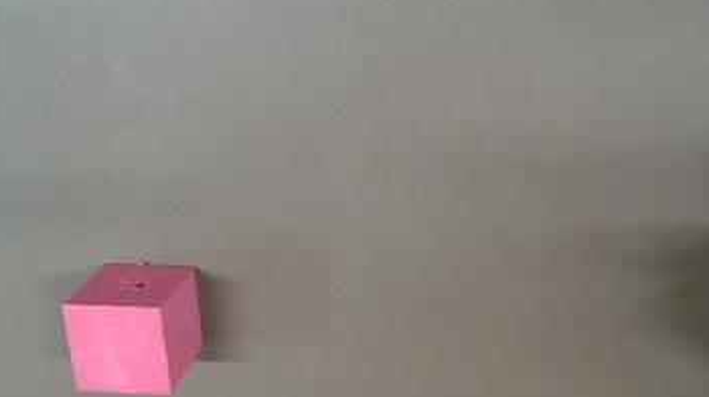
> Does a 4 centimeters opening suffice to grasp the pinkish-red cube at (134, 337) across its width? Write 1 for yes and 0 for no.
0
